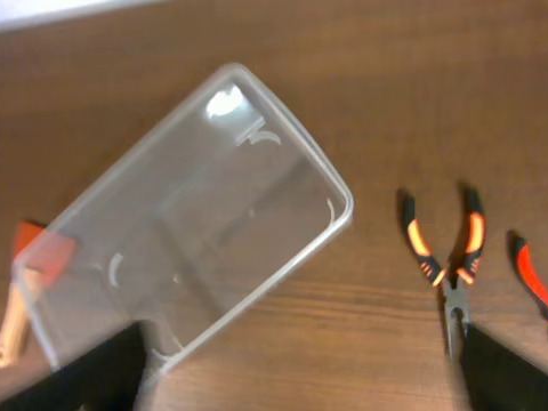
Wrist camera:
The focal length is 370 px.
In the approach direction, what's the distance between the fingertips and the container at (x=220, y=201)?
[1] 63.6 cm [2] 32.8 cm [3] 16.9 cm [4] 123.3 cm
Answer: [2] 32.8 cm
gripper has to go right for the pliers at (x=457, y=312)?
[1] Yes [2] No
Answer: [1] Yes
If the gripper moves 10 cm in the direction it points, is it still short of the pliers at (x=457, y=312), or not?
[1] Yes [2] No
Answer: [1] Yes
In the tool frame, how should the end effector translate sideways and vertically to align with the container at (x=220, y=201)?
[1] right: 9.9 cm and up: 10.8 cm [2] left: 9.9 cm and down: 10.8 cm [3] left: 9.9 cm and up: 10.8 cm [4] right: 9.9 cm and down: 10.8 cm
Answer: [2] left: 9.9 cm and down: 10.8 cm
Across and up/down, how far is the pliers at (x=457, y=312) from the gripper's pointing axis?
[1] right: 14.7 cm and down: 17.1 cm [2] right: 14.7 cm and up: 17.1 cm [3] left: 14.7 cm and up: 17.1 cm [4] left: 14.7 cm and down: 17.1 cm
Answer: [1] right: 14.7 cm and down: 17.1 cm
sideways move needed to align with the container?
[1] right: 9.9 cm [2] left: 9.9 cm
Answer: [2] left: 9.9 cm
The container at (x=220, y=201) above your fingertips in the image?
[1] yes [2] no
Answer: [1] yes
